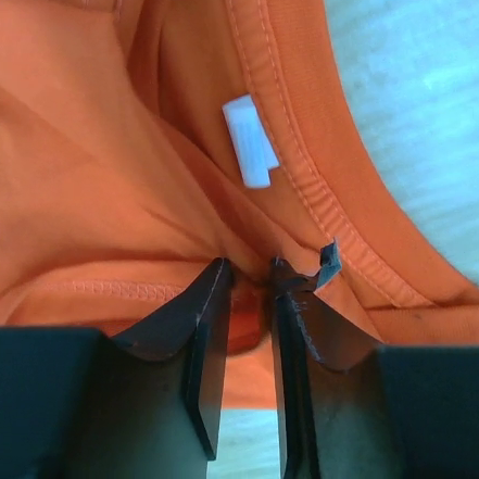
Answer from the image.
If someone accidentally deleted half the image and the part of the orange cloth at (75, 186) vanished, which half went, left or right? Left
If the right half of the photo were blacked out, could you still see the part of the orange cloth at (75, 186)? Yes
